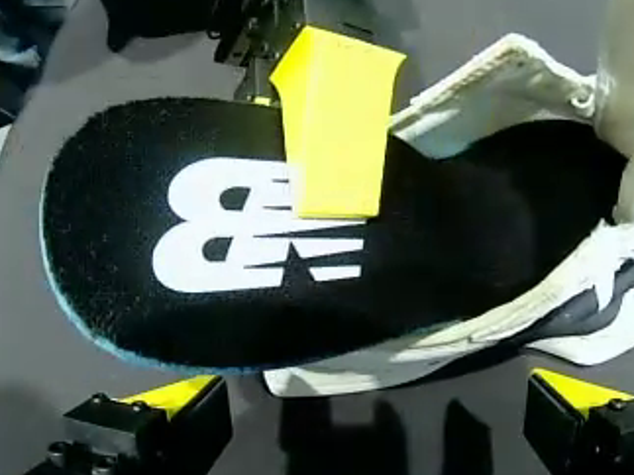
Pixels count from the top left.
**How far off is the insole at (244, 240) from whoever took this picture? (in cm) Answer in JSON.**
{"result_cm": 8}

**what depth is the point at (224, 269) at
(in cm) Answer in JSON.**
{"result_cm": 7}

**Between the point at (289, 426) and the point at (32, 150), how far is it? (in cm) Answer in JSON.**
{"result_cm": 31}

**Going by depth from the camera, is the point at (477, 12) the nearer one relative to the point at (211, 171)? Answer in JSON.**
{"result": false}

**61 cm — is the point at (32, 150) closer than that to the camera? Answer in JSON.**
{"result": true}

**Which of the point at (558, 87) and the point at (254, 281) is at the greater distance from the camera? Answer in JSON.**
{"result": "point at (558, 87)"}

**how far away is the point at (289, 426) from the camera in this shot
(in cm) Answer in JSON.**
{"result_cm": 18}

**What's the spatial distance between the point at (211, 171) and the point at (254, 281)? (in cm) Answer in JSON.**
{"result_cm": 2}

